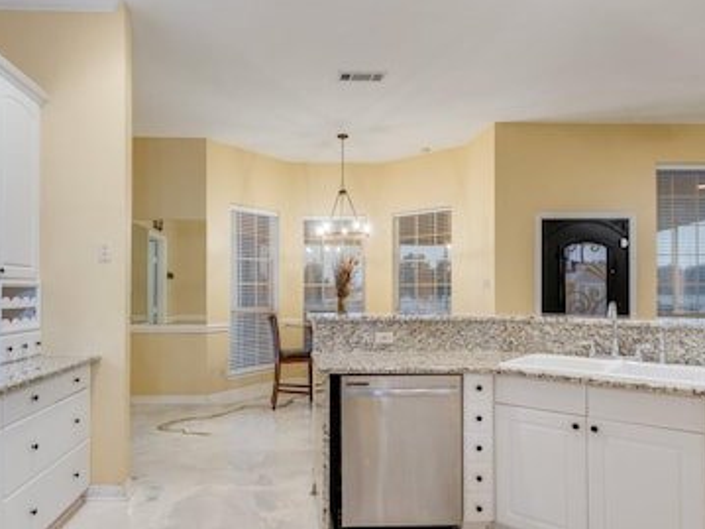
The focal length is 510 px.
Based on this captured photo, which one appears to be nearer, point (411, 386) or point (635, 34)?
point (411, 386)

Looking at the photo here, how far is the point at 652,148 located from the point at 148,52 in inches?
197

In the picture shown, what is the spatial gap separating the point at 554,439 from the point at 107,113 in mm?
3053

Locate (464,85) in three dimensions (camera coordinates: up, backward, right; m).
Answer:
(1.52, -4.58, 0.93)

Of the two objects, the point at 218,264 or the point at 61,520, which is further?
the point at 218,264

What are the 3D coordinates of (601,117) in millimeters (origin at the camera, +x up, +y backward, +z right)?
(1455, -5455, 2450)

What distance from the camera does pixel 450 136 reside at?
20.0 ft

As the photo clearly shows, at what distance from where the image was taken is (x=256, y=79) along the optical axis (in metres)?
4.27

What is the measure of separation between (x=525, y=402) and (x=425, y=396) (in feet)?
1.58

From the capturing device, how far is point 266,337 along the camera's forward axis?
6.41 metres

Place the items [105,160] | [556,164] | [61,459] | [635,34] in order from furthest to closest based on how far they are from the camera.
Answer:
[556,164], [635,34], [105,160], [61,459]

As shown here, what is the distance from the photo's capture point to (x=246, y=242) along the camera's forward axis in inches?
245

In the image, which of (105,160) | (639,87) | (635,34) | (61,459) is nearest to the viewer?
(61,459)

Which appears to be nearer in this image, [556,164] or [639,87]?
[639,87]

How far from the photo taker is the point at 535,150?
5575 millimetres

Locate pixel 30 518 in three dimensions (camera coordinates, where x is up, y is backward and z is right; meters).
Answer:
(-1.19, -2.20, -1.51)

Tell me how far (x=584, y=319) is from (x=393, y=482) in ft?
4.71

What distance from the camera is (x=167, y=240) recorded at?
562cm

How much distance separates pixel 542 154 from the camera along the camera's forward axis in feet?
18.3

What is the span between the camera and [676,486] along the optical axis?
220 centimetres

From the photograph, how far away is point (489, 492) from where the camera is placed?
8.68 ft

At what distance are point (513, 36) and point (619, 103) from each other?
1914mm

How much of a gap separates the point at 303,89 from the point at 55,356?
9.69 ft
